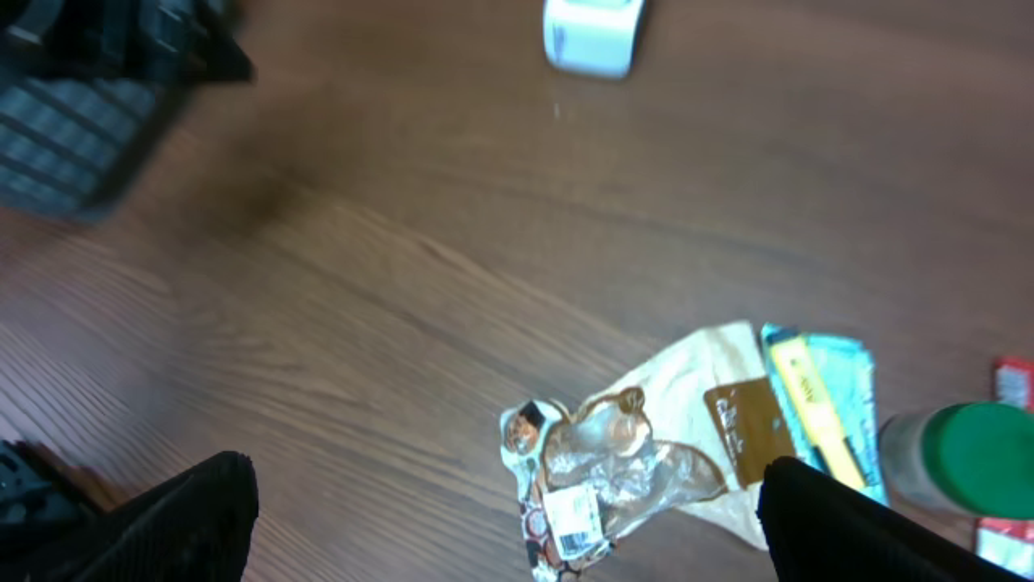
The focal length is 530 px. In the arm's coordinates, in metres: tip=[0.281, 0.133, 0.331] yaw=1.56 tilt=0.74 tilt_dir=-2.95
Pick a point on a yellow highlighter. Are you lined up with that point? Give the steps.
Yellow highlighter: pixel (787, 346)
Spot straight below the gripper: (588, 454)
Gap right in the image ≈ 0.147 m
Gap up in the image ≈ 0.076 m
Image right, in the arm's axes = (cos(yaw), sin(yaw)) = (cos(1.56), sin(1.56)) = (0.011, 1.000)
Image up, in the arm's axes = (-sin(yaw), cos(yaw)) = (-1.000, 0.011)
Move = gap right × image right + gap up × image up = 0.147 × (0.011, 1.000) + 0.076 × (-1.000, 0.011) = (-0.074, 0.148) m
Target = tip + move = (0.281, 0.133) + (-0.074, 0.148) = (0.207, 0.281) m
Distance to move = √((-0.074)² + 0.148²) = 0.165 m
Lined up (within 0.02 m)? 0.165 ≥ 0.02, so no
